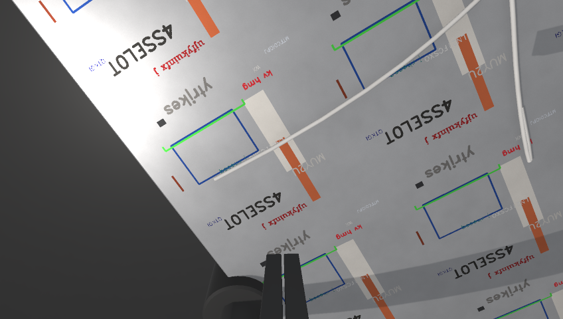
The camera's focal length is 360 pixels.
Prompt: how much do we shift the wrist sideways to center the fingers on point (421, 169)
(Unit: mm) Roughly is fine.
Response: 158 millimeters to the right

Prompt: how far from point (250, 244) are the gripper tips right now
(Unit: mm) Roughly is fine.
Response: 313 millimeters

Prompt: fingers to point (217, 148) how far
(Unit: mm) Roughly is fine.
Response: 276 millimeters

